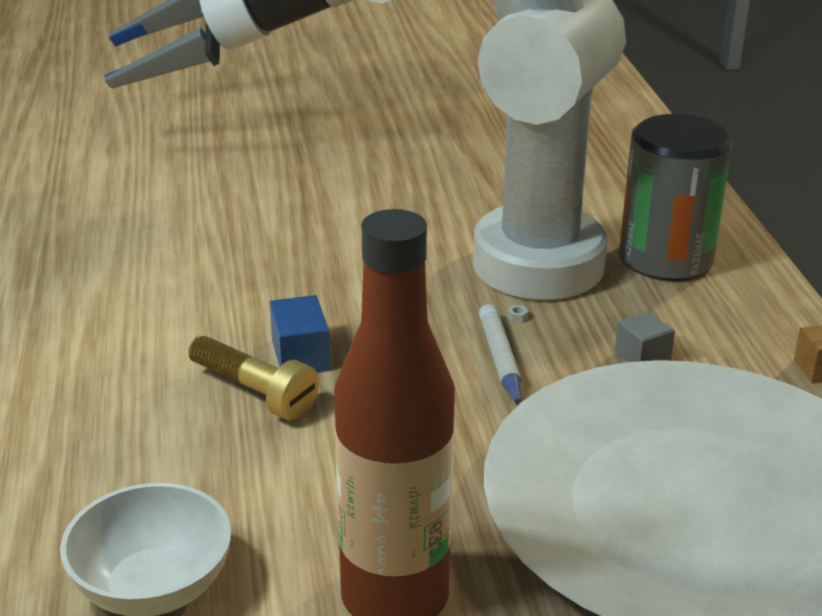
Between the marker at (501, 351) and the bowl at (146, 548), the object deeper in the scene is the marker.
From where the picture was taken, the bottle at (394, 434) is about 61.8 centimeters away.
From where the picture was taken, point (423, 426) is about 62.0 centimeters away.
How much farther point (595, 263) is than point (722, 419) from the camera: 13.2 centimeters.
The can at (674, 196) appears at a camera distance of 95.0 centimeters.
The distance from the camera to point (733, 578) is 71.9 centimeters.
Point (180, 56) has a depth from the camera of 107.9 centimeters.
